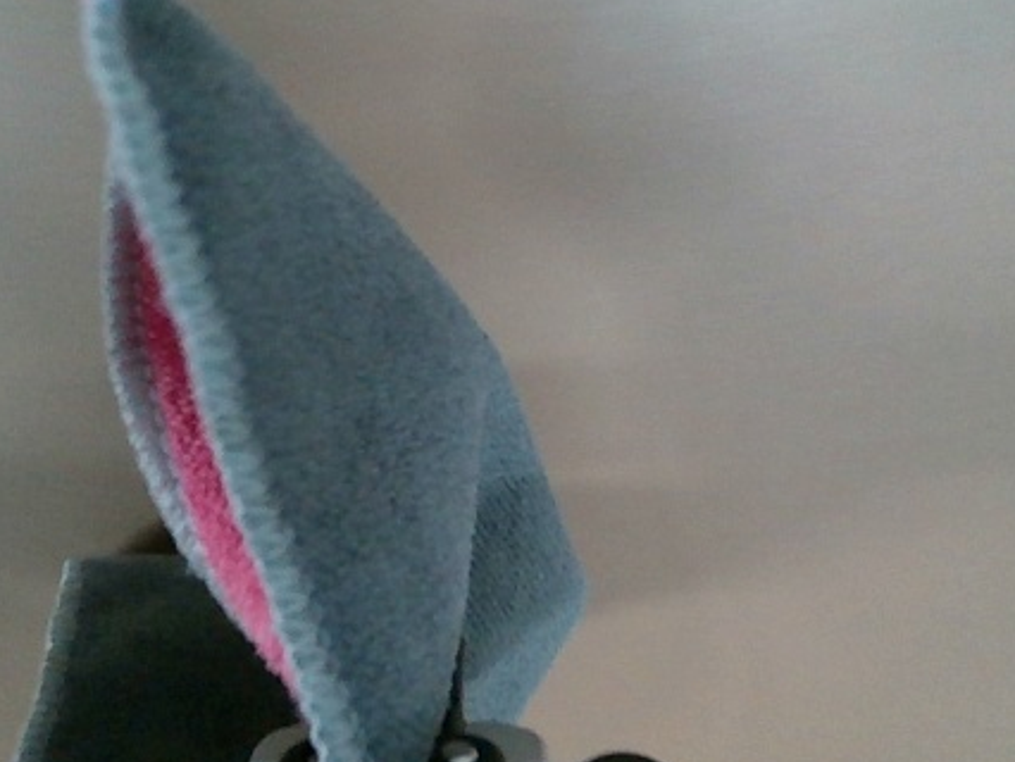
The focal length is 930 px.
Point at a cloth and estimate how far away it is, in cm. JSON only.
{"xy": [332, 434], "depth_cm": 11.9}
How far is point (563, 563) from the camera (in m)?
0.22
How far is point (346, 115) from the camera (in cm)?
20.7
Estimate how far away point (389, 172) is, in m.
0.21
